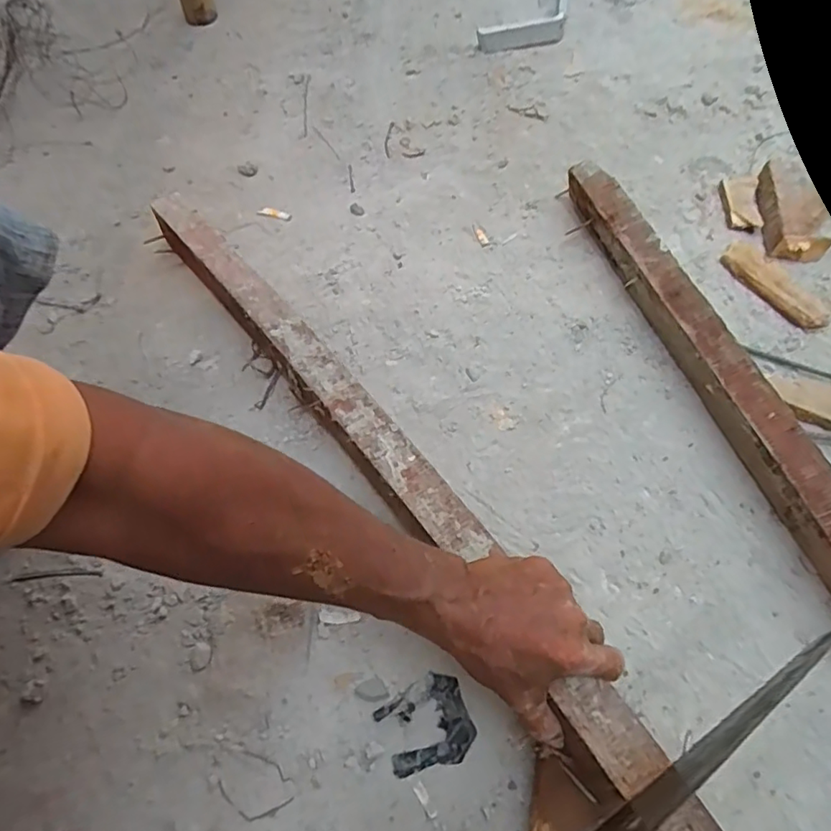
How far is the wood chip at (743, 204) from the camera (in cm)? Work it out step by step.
Opposite edges: (746, 175), (746, 232)
True size ~ 7.2 cm
Size in pixels = 232 - 175 = 57 px
Focal length ~ 560 px
Distance = focal length * true size / size in pixels = 560 * 7.2 / 57 = 70.7 cm
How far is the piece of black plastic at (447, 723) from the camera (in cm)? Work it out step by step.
Opposite edges: (428, 673), (461, 762)
True size ~ 7.3 cm
Size in pixels = sqrt((461 - 428)**2 + (762 - 673)**2) = 95 px
Distance = focal length * true size / size in pixels = 560 * 7.3 / 95 = 43.0 cm
